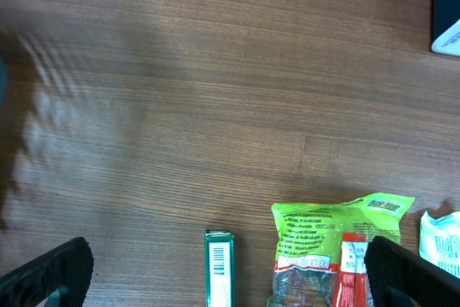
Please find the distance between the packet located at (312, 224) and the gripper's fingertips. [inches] roughly 6.4 inches
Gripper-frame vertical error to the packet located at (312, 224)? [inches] The up/down move of the end effector in its own frame that lines it up with the packet located at (312, 224) is 3.5 inches down.
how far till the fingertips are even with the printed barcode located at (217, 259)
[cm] About 9.7 centimeters, forward only.
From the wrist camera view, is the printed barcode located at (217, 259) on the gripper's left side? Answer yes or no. yes
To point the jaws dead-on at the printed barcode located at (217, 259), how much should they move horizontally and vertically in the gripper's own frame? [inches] Move 0.4 inches to the left and 4.2 inches down.
